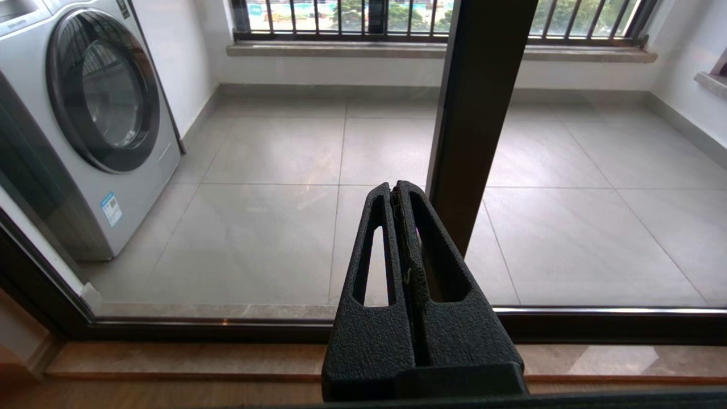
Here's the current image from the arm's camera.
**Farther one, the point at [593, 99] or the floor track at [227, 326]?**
I'd go with the point at [593, 99].

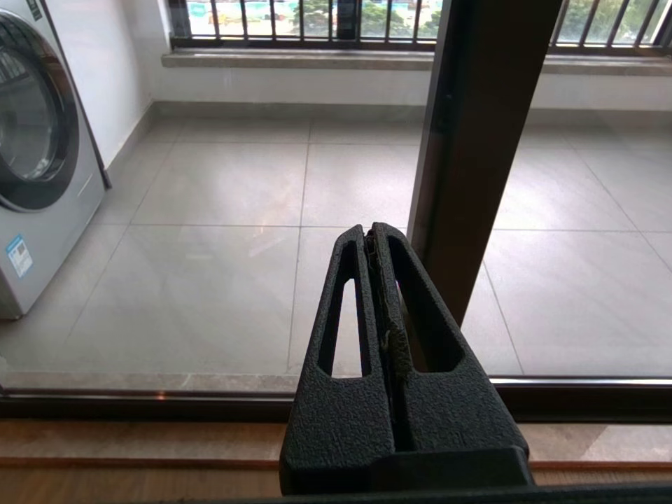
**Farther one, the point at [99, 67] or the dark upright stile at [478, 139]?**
I'd go with the point at [99, 67].

